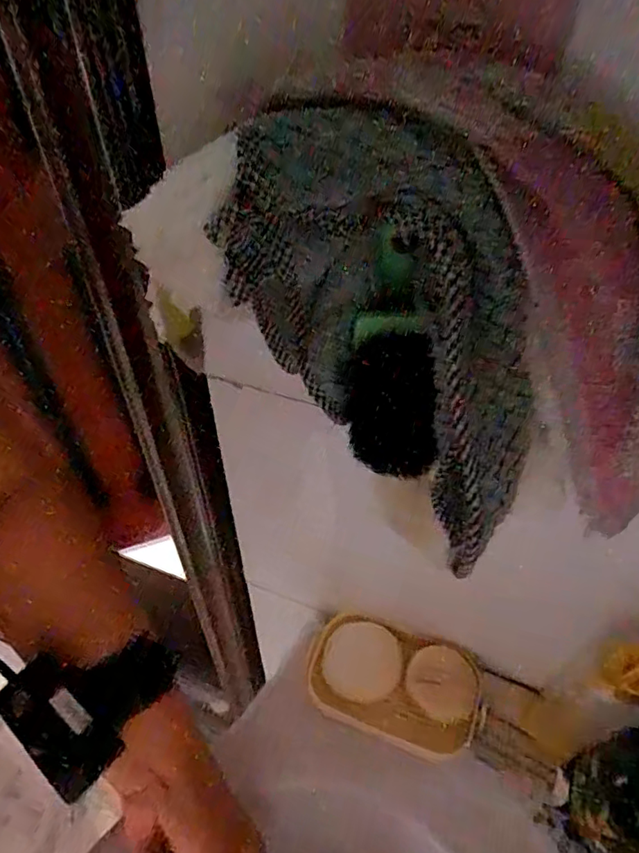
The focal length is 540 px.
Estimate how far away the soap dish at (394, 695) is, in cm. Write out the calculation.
Opposite edges: (308, 658), (480, 712)
True size: about 14.5 cm
Apparent size = sqrt((480 - 308)^2 + (712 - 658)^2) = 180 px
Depth = focal length * true size / apparent size = 540 * 14.5 / 180 = 43.5 cm
